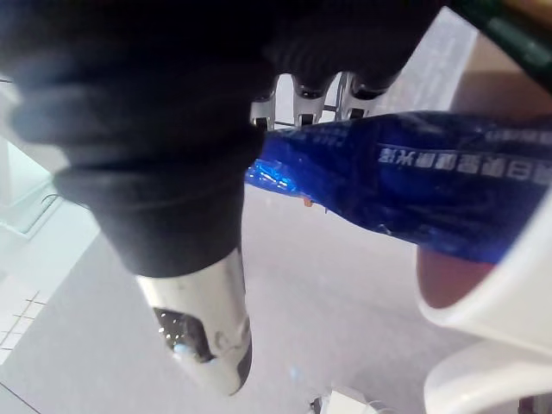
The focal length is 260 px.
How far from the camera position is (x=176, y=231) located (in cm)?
6.5

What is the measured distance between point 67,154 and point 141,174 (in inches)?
0.52

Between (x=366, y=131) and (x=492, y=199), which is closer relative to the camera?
(x=492, y=199)

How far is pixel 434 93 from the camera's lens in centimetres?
37.5

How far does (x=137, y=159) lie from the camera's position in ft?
0.17

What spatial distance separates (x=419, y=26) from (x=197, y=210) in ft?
0.23

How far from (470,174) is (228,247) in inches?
2.90

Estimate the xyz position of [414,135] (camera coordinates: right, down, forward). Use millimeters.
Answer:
(49, -27, 87)

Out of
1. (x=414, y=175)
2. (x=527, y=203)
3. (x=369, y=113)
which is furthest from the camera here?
(x=369, y=113)

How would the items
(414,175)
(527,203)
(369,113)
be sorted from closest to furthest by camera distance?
(527,203) < (414,175) < (369,113)

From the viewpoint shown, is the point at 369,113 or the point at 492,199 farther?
the point at 369,113

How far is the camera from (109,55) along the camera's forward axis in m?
0.04

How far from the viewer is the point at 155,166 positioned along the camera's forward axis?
54 millimetres

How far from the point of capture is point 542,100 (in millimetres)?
68

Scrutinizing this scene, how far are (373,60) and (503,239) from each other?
57 millimetres

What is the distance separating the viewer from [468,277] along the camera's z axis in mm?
71

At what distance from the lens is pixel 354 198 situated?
0.10 meters

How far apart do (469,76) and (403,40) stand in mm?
49

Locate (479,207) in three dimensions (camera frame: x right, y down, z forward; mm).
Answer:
(60, -3, 73)

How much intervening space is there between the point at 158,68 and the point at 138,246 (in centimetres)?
4.0

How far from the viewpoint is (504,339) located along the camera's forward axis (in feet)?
0.21

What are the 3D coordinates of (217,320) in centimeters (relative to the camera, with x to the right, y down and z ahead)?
(-1.6, 3.3, 8.4)

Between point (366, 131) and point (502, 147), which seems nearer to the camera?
point (502, 147)
